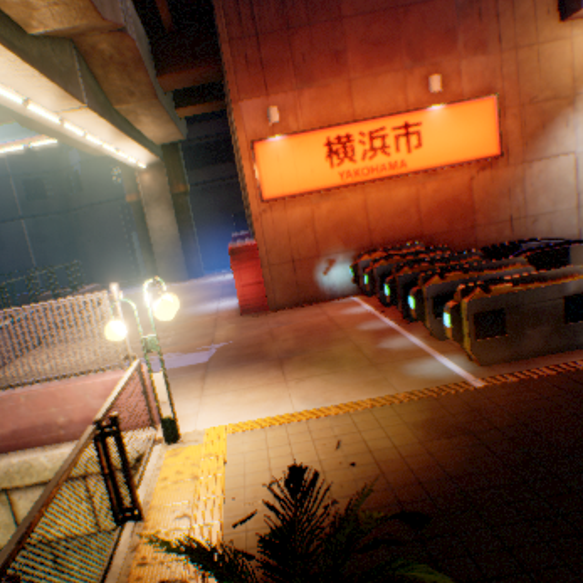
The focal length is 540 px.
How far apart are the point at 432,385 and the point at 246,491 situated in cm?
347

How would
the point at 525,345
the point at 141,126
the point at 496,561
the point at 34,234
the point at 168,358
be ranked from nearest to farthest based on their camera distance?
1. the point at 496,561
2. the point at 525,345
3. the point at 168,358
4. the point at 141,126
5. the point at 34,234

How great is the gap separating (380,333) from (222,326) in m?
5.14

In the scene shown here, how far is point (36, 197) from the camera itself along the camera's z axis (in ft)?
130

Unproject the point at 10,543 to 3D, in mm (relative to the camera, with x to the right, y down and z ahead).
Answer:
(-1775, 1595, 3137)

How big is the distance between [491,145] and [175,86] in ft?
35.4

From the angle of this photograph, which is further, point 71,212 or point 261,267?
point 71,212

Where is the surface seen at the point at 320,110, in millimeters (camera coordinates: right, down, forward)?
(709, -4872, 15269)

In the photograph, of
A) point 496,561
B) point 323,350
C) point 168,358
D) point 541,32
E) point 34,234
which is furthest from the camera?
point 34,234

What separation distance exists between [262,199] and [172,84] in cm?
691

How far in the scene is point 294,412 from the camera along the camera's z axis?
765cm

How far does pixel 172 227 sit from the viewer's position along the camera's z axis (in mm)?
28256

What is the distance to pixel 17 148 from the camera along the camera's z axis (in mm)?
23800

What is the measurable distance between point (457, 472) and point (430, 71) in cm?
1281

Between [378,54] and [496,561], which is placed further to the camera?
[378,54]

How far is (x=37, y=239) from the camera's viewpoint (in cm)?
3888

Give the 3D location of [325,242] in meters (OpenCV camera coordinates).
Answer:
(0.91, -1.33, 15.76)

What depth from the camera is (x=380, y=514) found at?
3164 millimetres

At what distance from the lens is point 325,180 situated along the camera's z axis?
50.3ft

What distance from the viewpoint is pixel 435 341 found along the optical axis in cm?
1004

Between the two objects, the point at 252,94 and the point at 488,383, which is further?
the point at 252,94

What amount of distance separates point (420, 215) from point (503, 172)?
2.55m

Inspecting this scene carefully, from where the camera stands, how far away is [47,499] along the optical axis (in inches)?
146
